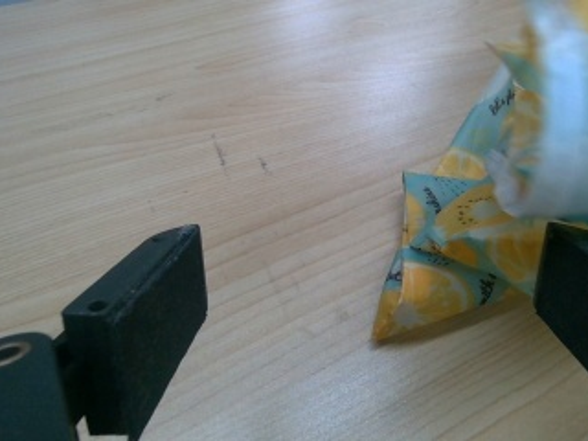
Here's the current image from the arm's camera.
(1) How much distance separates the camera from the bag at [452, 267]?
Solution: about 15 cm
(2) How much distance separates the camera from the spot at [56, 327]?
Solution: about 18 cm
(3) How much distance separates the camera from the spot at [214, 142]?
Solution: about 25 cm
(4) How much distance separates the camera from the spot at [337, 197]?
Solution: about 21 cm
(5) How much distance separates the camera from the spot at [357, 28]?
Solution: about 33 cm
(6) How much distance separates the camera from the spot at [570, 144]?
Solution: about 7 cm
